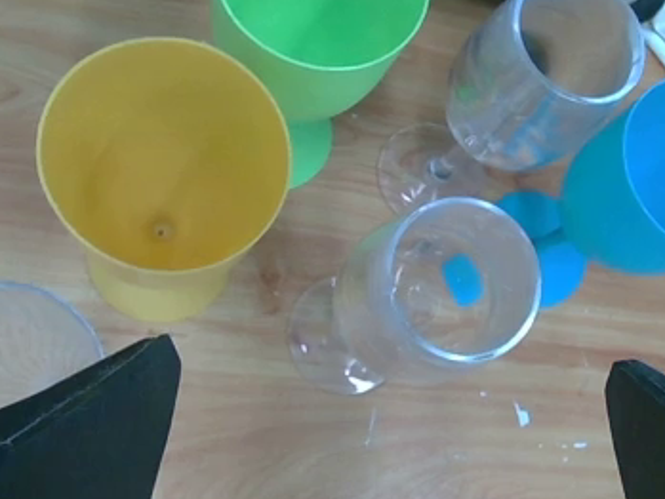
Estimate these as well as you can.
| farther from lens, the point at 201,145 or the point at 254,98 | The point at 201,145 |
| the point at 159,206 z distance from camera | 35.6 cm |
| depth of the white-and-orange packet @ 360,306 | Not in view |
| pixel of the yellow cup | 162,164 |
